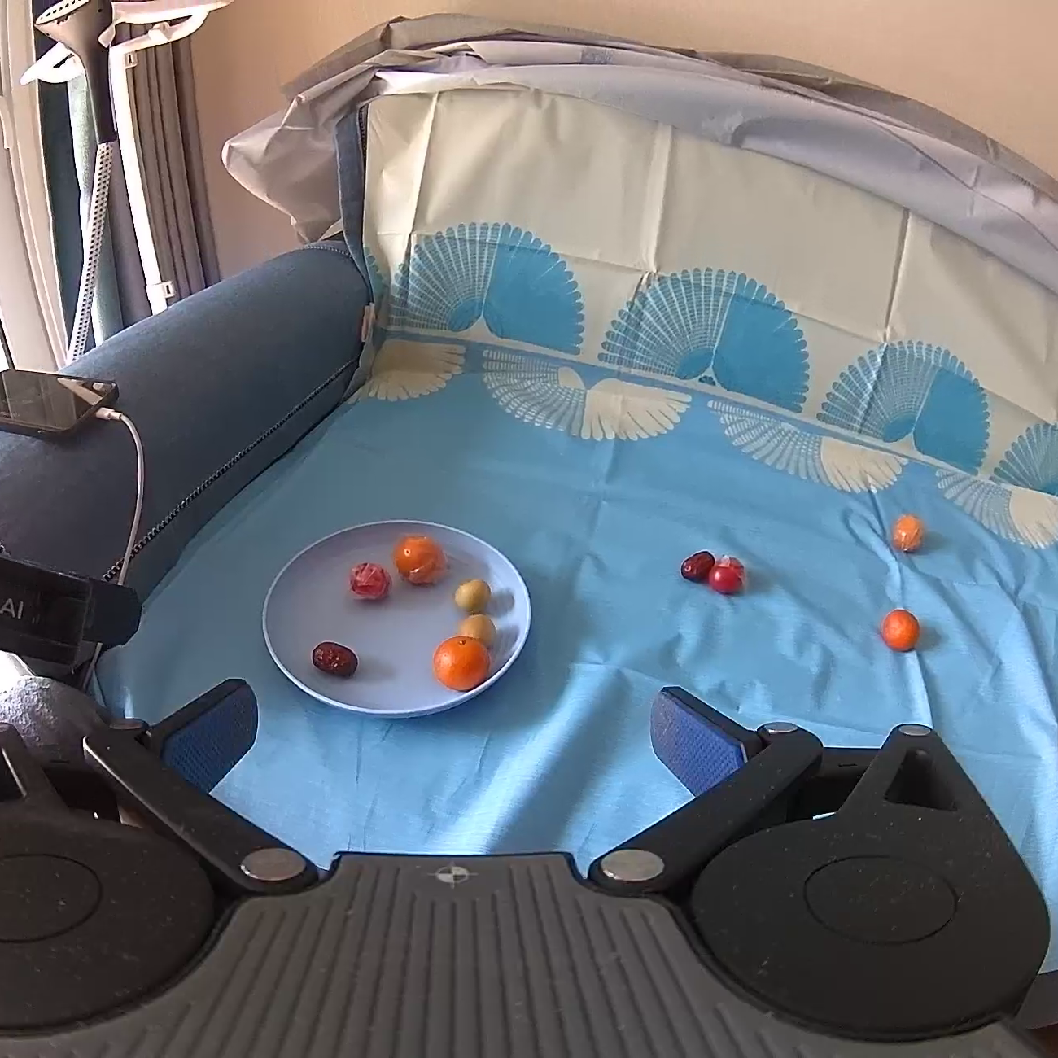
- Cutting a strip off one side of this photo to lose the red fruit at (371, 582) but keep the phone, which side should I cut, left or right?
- right
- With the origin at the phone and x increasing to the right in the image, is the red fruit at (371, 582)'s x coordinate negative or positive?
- positive
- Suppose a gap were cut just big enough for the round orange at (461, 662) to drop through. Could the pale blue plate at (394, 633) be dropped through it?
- no
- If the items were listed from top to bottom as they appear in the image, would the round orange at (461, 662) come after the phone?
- yes
